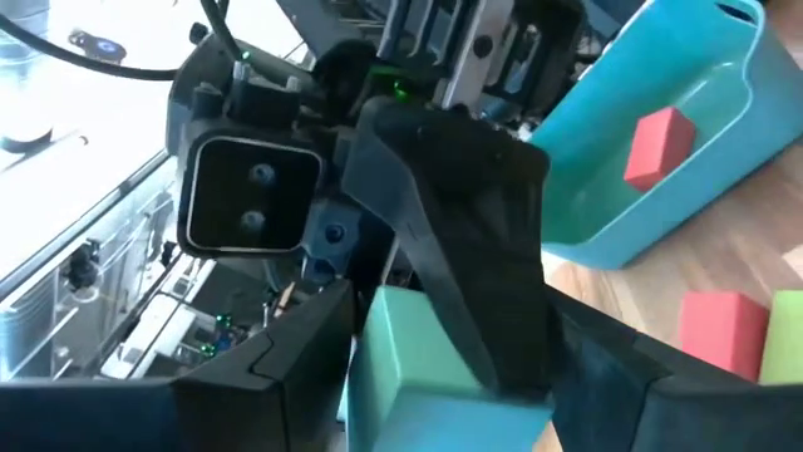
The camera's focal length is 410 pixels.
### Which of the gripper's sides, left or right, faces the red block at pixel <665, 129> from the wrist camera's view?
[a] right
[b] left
a

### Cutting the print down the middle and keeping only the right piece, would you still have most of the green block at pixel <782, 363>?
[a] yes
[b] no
a

